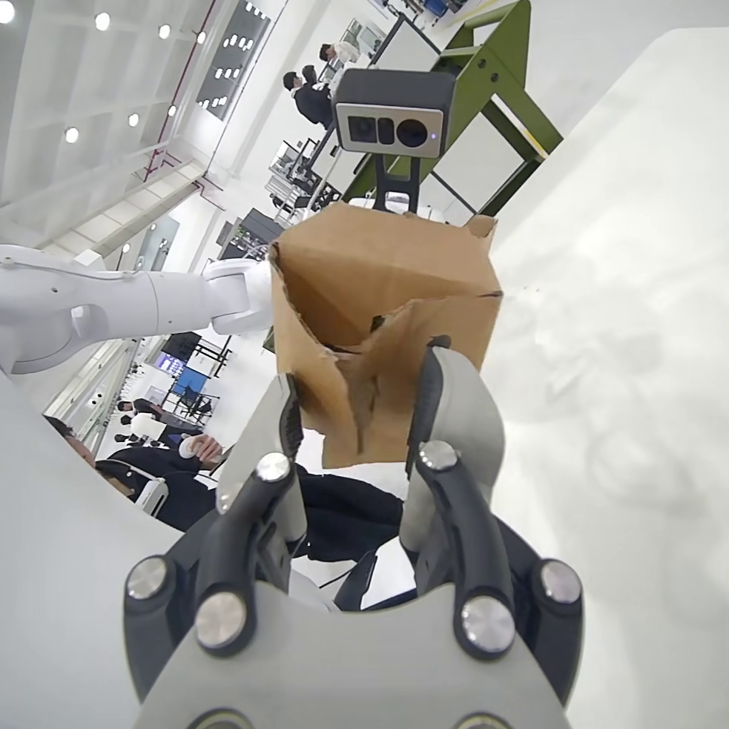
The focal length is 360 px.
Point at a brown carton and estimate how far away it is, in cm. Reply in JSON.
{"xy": [365, 286], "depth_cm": 12.9}
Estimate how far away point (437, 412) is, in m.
0.10
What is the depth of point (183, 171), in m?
5.67
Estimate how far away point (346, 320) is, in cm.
13.6
